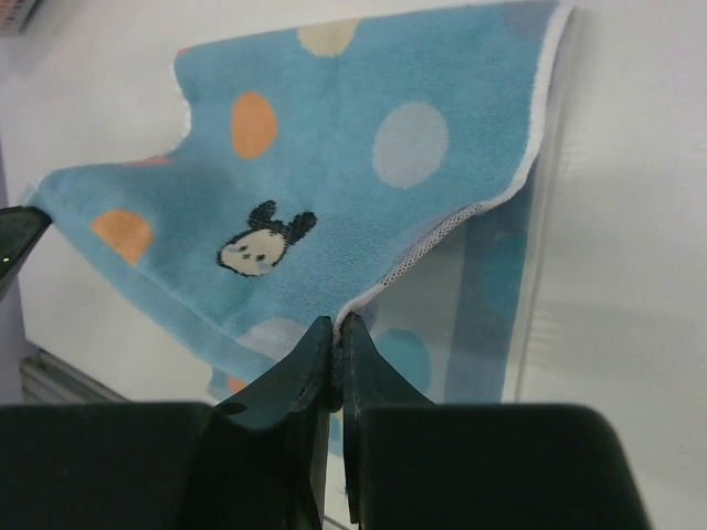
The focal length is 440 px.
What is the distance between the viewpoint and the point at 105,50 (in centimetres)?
40.9

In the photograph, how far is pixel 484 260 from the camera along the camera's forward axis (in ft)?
0.75

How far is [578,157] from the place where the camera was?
0.20 metres

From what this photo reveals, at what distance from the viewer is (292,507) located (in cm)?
6.4

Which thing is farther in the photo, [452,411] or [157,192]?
[157,192]

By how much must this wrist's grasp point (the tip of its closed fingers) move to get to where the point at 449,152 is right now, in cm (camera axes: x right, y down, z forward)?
(5.2, -7.6, 6.7)

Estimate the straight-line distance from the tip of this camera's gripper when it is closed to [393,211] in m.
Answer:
0.10

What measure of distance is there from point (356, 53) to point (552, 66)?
10.1 cm

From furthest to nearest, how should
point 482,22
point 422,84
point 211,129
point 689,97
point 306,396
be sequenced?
point 211,129 → point 422,84 → point 482,22 → point 689,97 → point 306,396

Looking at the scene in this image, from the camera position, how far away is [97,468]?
0.102 ft

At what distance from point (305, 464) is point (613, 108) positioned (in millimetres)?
201

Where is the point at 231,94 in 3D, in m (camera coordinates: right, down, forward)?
(-0.083, -0.116, 0.290)

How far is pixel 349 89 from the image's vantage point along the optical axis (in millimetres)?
241

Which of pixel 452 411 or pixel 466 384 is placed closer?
pixel 452 411

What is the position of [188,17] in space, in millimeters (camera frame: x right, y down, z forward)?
(-130, -196, 337)

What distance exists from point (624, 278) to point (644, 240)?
1.9 cm

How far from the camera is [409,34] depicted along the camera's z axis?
21.5cm

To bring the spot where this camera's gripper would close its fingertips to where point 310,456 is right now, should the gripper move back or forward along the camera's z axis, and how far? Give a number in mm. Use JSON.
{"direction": "back", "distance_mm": 81}

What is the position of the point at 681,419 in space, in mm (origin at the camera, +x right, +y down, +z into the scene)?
(145, 67, 192)

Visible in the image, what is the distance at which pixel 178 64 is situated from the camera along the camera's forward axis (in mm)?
307

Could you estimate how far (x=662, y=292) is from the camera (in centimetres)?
18.9

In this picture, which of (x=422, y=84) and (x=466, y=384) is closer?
(x=422, y=84)

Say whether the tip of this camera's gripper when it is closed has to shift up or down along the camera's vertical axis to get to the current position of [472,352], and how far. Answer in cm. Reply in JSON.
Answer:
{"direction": "down", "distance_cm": 2.8}

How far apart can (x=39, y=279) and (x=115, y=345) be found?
0.669 ft

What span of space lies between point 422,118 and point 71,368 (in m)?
0.58

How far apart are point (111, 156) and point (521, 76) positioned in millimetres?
401

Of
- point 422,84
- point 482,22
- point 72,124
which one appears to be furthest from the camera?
point 72,124
